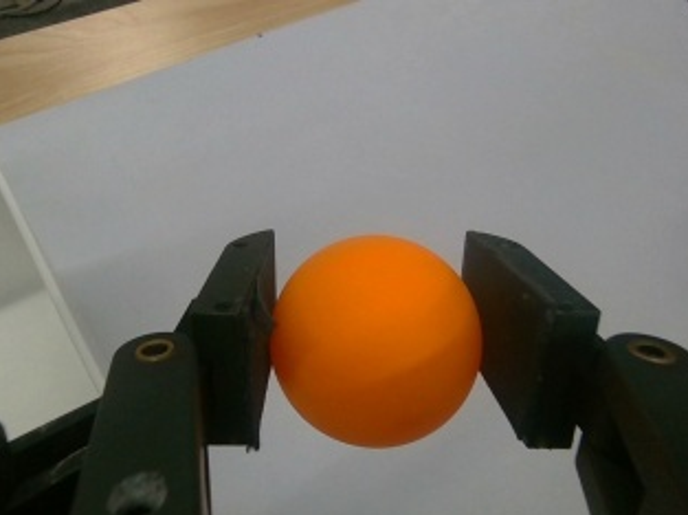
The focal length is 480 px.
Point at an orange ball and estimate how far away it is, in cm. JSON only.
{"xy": [374, 337], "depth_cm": 8.5}
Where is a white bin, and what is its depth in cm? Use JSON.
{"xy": [20, 265], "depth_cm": 22.2}
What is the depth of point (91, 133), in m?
0.299
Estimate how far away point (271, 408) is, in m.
0.232
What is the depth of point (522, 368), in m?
0.081
